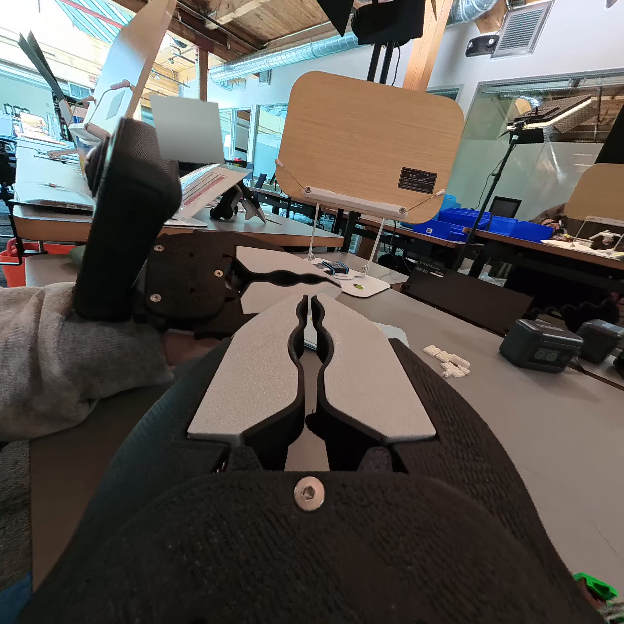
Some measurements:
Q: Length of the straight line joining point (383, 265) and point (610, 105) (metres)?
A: roughly 3.00m
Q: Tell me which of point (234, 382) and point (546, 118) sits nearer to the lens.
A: Going with point (234, 382).
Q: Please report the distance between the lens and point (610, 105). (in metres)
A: 2.71m from the camera.
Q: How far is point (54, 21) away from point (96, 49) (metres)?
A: Just about 0.59m.
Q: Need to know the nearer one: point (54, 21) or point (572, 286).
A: Point (572, 286) is nearer the lens.
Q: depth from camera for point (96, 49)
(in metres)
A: That's 4.67m.
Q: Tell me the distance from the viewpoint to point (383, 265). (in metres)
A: I'd say 2.36m.
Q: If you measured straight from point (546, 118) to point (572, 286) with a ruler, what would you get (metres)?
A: About 0.84m.
